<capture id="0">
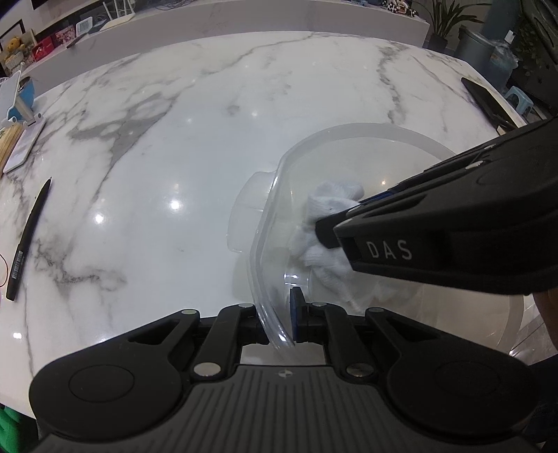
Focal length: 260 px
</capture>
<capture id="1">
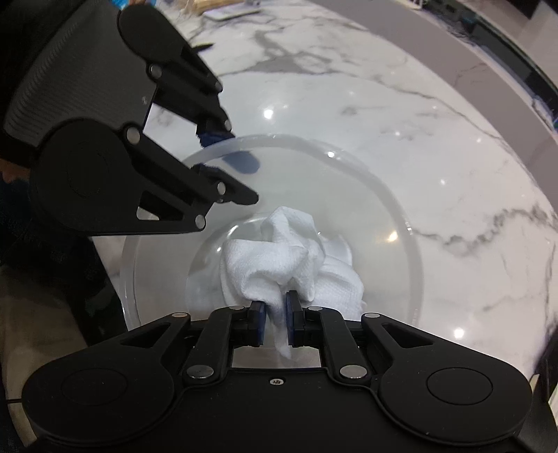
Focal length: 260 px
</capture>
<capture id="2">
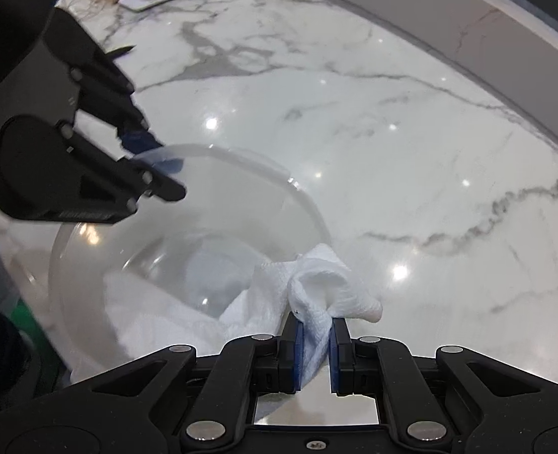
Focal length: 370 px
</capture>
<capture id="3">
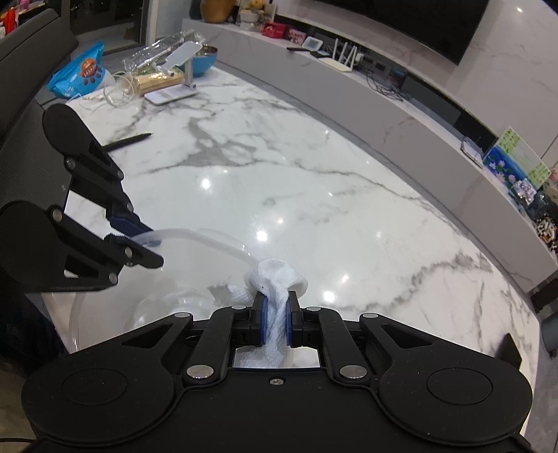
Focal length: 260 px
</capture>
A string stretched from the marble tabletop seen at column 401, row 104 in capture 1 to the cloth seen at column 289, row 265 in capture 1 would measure 29.0 centimetres.
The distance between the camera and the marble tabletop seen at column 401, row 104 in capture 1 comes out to 28.4 centimetres.
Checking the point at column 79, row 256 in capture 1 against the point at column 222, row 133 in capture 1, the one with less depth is the point at column 222, row 133 in capture 1.
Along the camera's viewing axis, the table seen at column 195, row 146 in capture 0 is 22.4 centimetres out.
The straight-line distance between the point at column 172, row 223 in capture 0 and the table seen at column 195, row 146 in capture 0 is 8.3 centimetres.
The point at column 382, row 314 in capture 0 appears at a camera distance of 8.6 centimetres.
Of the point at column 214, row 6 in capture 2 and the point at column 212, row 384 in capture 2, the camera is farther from the point at column 214, row 6 in capture 2.
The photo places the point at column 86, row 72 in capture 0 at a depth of 32.8 centimetres.
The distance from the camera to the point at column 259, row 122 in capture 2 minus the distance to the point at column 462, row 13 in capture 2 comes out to -73.2 centimetres.
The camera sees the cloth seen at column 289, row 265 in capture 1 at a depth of 12.5 centimetres.
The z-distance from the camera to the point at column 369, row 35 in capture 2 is 47.8 centimetres.
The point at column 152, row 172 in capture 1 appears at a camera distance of 10.4 centimetres.
